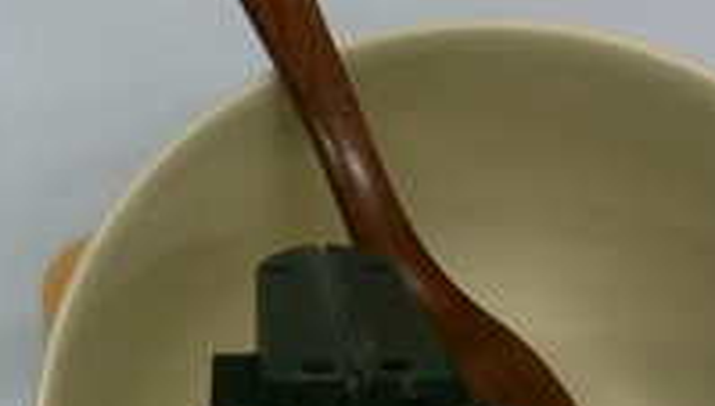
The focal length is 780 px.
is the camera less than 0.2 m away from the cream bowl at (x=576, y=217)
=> Yes.
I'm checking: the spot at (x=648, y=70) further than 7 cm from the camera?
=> Yes.
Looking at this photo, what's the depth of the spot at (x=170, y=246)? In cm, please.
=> 12.5 cm.
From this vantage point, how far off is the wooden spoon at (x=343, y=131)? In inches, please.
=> 4.7 in.
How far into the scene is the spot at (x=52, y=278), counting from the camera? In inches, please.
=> 7.1 in.
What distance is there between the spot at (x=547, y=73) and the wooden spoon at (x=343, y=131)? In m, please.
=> 0.035 m.
